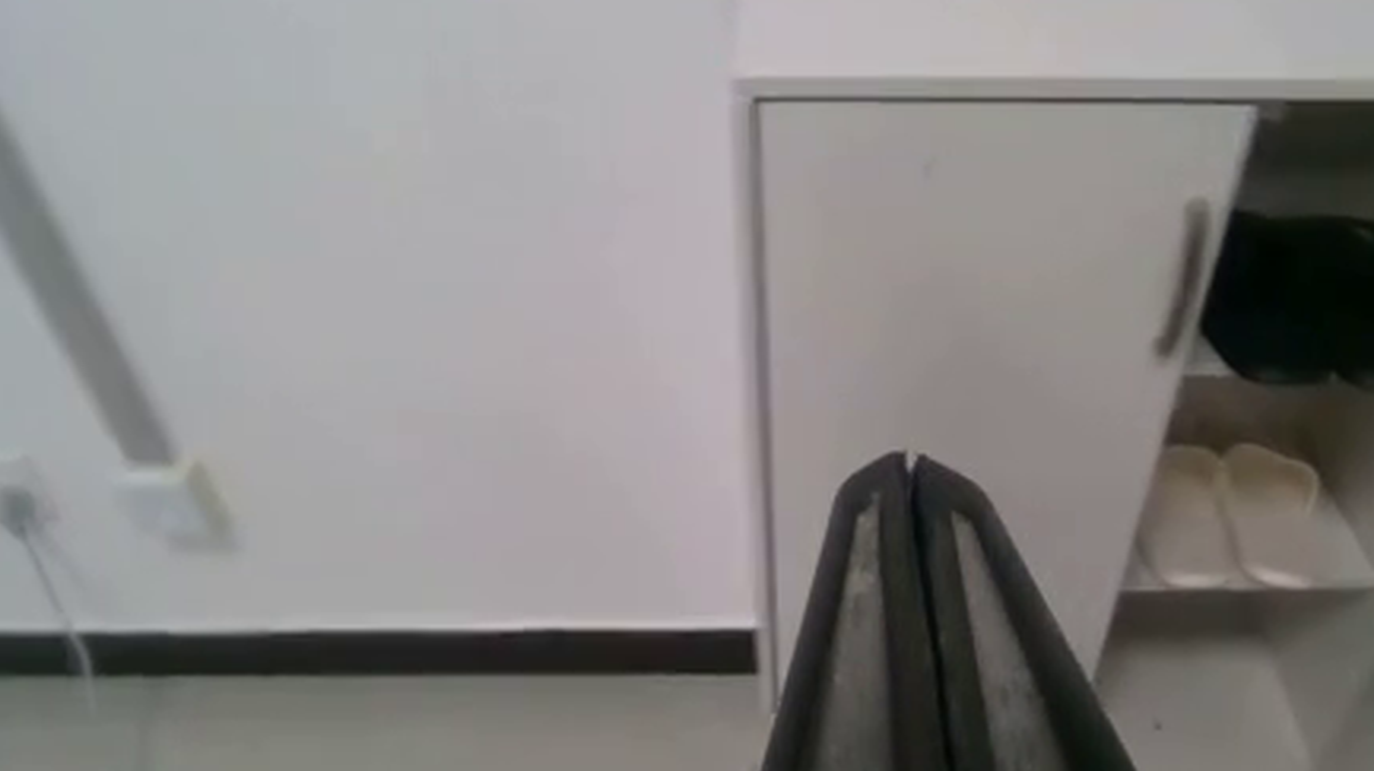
**Question:** If the camera were focused on the white slipper, would switching to the metal handle mean focusing farther away?
**Answer:** no

**Question:** Does `assert z(the white slipper) <= z(the metal handle)` pass, with z the distance along the camera's optical axis?
**Answer:** no

